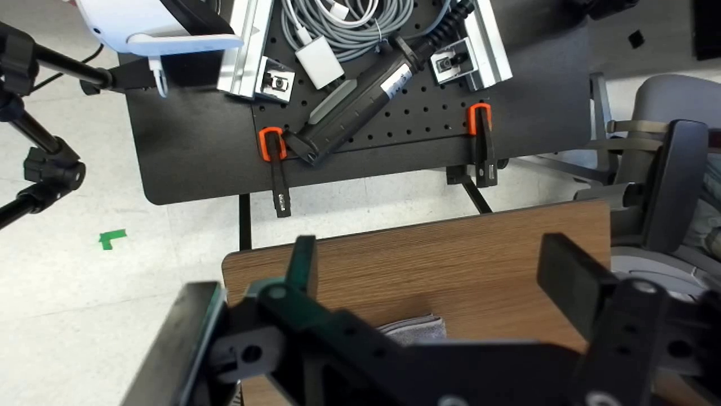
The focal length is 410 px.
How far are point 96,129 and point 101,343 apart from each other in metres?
0.696

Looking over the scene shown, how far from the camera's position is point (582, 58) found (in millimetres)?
661

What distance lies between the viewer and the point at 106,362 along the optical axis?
4.518 ft

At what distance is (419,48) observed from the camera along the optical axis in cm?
55.5

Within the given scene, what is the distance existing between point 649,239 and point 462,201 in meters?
0.689

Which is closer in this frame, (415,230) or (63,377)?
(415,230)

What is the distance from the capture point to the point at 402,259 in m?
0.689

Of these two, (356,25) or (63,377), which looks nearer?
(356,25)

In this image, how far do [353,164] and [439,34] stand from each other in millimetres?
213

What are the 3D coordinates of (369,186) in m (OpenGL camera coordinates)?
(0.022, 0.066, -1.469)

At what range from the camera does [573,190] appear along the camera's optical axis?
63.97 inches

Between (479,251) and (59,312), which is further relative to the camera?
(59,312)

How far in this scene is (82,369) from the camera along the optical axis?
53.72 inches

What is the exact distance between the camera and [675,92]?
3.531ft

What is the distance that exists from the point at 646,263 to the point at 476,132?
653 millimetres

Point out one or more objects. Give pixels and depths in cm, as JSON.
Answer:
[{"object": "tabletop", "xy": [479, 254], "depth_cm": 71.1}, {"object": "black perforated bench", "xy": [191, 146], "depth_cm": 55.3}, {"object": "chair", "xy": [670, 180], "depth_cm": 87.1}, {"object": "towel", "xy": [416, 330], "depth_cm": 66.5}]

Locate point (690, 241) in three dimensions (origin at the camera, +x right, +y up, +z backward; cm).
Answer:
(71.7, -7.9, -90.6)

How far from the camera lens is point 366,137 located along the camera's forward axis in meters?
0.588
